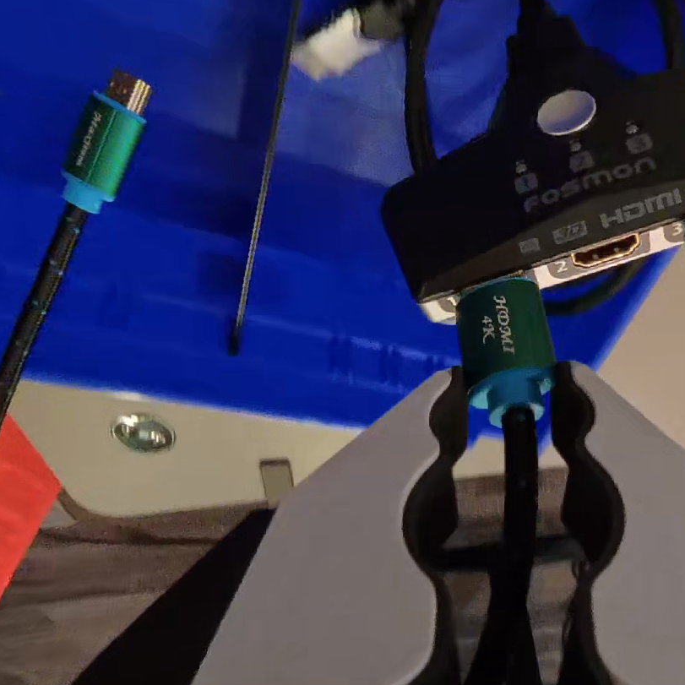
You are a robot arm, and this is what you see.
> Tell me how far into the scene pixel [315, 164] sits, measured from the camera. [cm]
34.0cm
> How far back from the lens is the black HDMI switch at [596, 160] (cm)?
14.5cm
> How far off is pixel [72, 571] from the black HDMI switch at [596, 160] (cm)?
182.7cm
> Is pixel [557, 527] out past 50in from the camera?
Yes
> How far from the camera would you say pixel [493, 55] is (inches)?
11.9in
